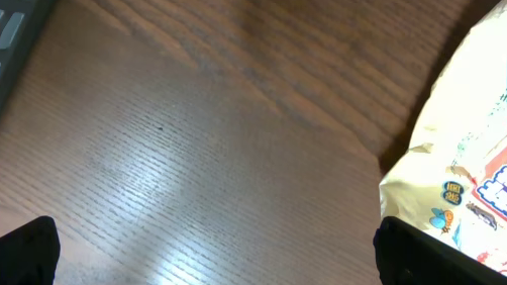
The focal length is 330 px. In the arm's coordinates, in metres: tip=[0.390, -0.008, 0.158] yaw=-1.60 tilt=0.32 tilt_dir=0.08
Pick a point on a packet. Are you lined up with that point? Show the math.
Packet: at (457, 187)
Where the gripper would land: (219, 135)
Error right in the picture ~ 0.164 m
Error up in the picture ~ -0.028 m
Picture right, in the arm's axes = (cos(yaw), sin(yaw)) = (cos(-1.60), sin(-1.60)) = (-0.029, -1.000)
Picture up, in the arm's axes = (-sin(yaw), cos(yaw)) = (1.000, -0.029)
Move = error right * picture right + error up * picture up = 0.164 * (-0.029, -1.000) + (-0.028) * (1.000, -0.029) = (-0.033, -0.163) m
New position = tip + move = (0.390, -0.008) + (-0.033, -0.163) = (0.357, -0.171) m
Length of the move = sqrt((-0.033)**2 + (-0.163)**2) = 0.166 m
Lined up (within 0.02 m)? 0.166 >= 0.02, so no
